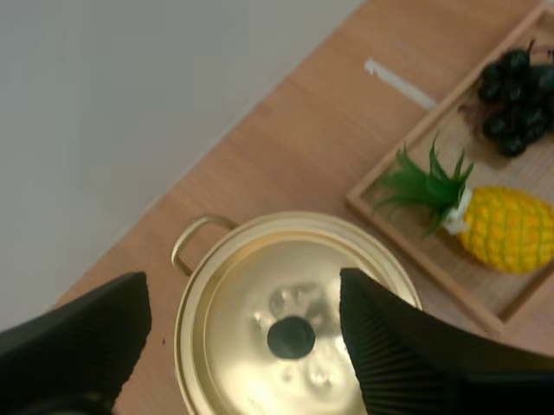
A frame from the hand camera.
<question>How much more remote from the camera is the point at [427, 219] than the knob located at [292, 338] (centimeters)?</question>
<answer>9.2 cm</answer>
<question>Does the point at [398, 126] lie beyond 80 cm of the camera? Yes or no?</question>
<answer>No</answer>
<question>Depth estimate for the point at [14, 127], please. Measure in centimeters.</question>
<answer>20.0 cm</answer>
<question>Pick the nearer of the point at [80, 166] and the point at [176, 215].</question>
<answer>The point at [80, 166]</answer>
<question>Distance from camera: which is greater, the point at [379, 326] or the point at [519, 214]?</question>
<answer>The point at [519, 214]</answer>
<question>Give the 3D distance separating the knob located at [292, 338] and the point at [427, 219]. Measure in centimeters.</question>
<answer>16.5 cm</answer>
